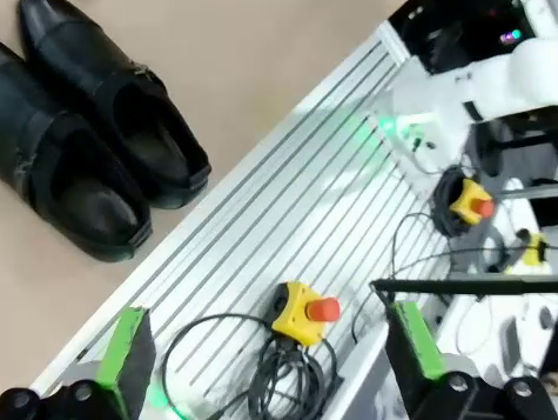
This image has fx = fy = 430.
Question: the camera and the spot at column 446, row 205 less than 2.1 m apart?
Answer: yes

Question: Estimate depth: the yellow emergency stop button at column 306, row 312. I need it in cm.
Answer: 61.6

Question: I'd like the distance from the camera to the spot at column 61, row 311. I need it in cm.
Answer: 36.9

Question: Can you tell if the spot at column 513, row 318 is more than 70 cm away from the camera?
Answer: yes

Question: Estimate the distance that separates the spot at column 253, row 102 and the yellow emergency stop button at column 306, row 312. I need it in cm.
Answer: 30.9

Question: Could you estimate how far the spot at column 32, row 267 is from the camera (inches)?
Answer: 14.1

